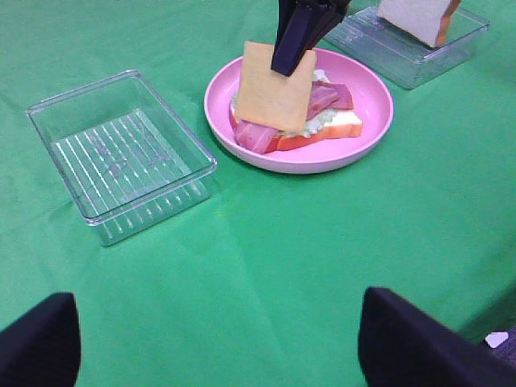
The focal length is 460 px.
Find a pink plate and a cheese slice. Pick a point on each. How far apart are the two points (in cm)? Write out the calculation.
Pink plate: at (321, 156), depth ~ 49.6 cm
Cheese slice: at (271, 99), depth ~ 47.8 cm
Offset in the image plane ~ 8.1 cm
Depth offset = 49.6 - 47.8 = 1.8 cm
Distance = sqrt(offset in the image plane**2 + depth offset**2) = sqrt(8.1**2 + 1.8**2) = 8.3 cm
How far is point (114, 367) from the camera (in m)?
0.361
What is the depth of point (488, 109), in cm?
54.5
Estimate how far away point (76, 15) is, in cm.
72.7
